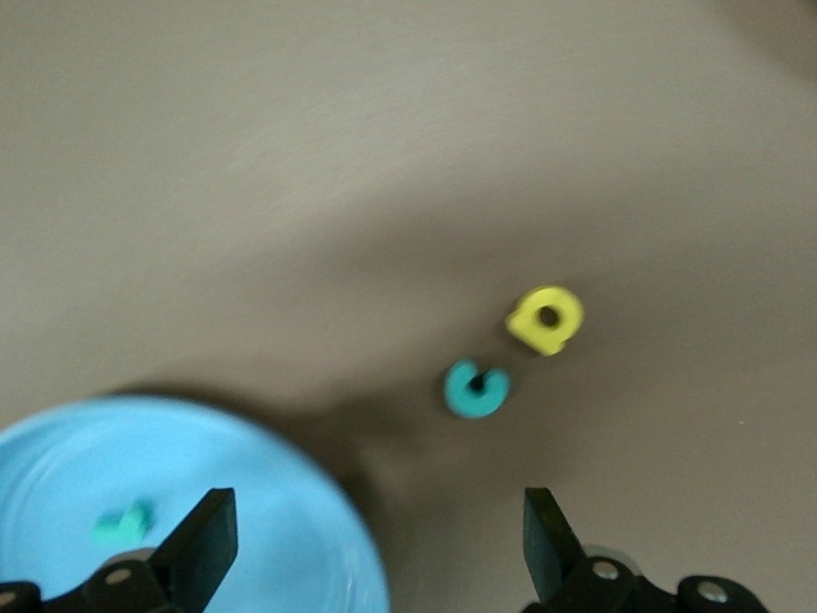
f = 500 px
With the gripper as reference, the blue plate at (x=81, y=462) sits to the left.
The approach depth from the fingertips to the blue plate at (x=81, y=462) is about 0.048 m.
